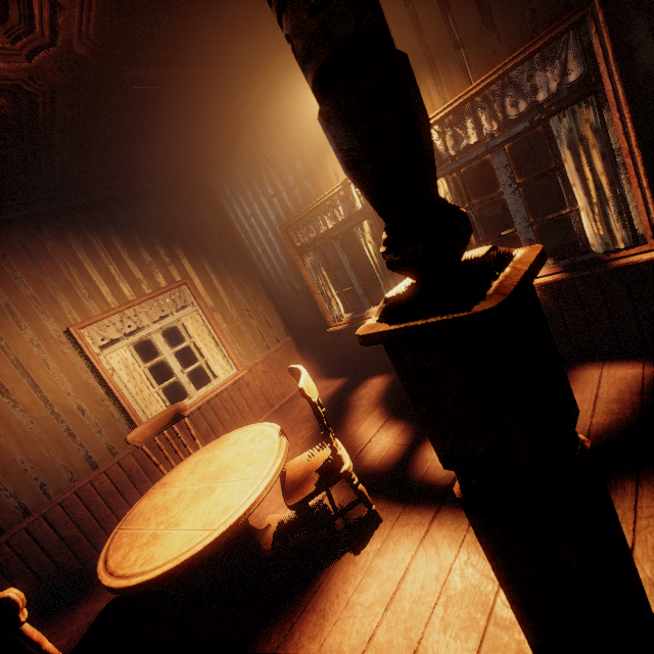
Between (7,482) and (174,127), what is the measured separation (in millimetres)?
4233

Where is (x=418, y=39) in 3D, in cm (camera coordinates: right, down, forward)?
(73, -229, 260)

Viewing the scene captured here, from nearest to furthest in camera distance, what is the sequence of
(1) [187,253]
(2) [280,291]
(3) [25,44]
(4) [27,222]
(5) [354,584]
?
(5) [354,584]
(3) [25,44]
(4) [27,222]
(1) [187,253]
(2) [280,291]

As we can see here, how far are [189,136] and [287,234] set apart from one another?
1717 millimetres

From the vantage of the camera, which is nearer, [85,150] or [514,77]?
[514,77]

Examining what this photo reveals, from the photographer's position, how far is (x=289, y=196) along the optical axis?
4.28m

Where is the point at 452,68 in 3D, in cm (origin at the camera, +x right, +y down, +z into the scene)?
(98, -202, 255)

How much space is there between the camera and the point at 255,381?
5195 mm

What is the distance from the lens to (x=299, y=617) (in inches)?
78.4

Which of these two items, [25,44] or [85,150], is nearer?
[25,44]

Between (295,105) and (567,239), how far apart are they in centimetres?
949

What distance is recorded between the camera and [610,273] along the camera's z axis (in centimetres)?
250

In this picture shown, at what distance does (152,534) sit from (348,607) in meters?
1.28

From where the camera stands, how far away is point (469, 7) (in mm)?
2326

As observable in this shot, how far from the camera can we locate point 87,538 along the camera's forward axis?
11.9ft

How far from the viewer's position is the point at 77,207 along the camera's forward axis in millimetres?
4074

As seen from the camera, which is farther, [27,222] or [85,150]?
[27,222]

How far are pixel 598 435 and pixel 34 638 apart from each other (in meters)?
3.25

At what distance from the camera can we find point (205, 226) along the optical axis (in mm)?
5109

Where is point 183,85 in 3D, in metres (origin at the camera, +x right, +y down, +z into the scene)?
(-1.43, -2.41, 3.26)

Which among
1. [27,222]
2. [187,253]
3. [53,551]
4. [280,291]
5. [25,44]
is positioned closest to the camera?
[25,44]

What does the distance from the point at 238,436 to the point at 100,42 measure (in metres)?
3.21

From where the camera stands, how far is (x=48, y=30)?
7.03 ft
